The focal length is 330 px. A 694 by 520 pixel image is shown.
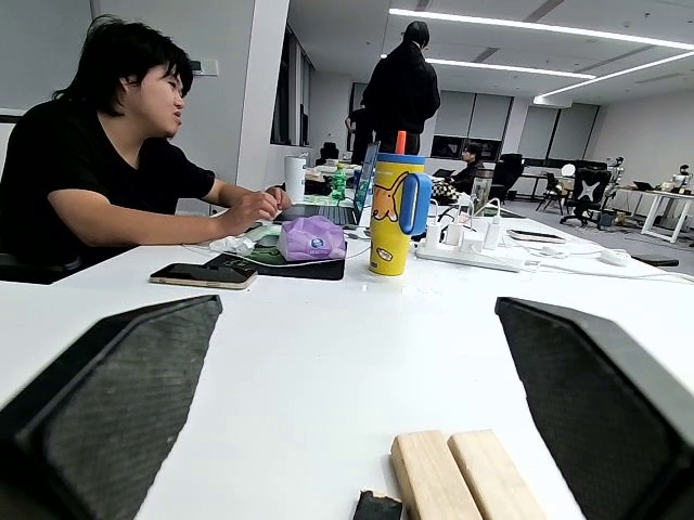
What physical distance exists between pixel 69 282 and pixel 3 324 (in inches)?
5.10

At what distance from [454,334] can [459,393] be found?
4.65 inches

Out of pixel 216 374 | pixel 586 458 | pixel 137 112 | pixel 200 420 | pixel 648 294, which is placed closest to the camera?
pixel 586 458

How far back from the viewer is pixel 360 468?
225 millimetres

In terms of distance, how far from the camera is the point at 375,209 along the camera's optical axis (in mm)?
586

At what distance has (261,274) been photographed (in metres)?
0.562

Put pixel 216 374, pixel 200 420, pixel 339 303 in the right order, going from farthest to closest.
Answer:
pixel 339 303 > pixel 216 374 > pixel 200 420

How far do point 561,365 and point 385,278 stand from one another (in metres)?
0.516

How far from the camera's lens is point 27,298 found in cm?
41.5

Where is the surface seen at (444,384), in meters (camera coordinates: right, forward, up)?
(0.087, 0.318, -0.098)

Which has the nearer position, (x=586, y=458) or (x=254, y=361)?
(x=586, y=458)

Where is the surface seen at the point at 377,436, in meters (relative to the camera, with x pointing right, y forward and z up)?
(0.018, 0.252, -0.118)

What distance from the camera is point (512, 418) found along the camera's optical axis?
281 millimetres

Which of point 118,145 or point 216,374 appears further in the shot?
point 118,145

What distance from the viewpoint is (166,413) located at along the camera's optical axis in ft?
0.231

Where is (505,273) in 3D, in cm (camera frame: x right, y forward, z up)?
(31.0, 67.2, 1.9)

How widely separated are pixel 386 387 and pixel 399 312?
168 mm

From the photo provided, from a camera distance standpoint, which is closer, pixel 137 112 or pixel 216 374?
pixel 216 374

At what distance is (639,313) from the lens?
519 mm

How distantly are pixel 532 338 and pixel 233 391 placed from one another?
0.878ft

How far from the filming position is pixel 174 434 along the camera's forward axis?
2.88 inches

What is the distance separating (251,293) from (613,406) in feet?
1.548

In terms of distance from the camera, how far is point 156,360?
68 millimetres
